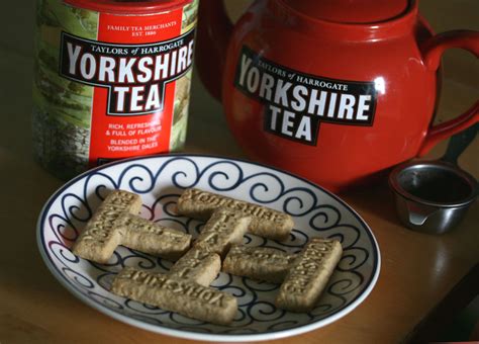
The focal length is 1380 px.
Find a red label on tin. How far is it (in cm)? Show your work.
Position in the image: (130, 81)
Opposite edges: (118, 158), (140, 16)
Apparent size = sqrt((140 - 118)^2 + (158 - 16)^2) = 144 px
Physical size ≈ 9.6 cm
Depth = focal length * physical size / apparent size = 1380 * 9.6 / 144 = 92.0 cm
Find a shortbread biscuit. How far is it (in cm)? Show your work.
Position in the image: (176, 295)
Opposite edges: (114, 279), (236, 311)
Apparent size = sqrt((236 - 114)^2 + (311 - 279)^2) = 126 px
Physical size ≈ 7.6 cm
Depth = focal length * physical size / apparent size = 1380 * 7.6 / 126 = 83.2 cm
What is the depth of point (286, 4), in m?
0.93
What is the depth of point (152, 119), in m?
0.94
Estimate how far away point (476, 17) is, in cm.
105.3
